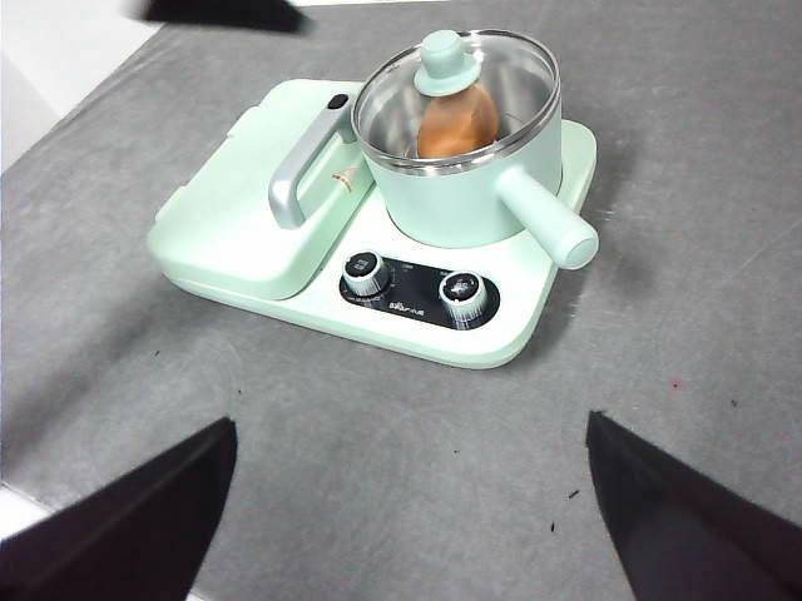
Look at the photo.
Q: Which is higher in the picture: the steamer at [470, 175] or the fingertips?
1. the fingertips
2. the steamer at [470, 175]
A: 2
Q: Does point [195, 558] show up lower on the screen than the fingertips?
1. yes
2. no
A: 1
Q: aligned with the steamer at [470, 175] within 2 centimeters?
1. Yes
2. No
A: 2
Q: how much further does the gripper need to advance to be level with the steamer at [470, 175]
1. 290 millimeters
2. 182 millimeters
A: 1
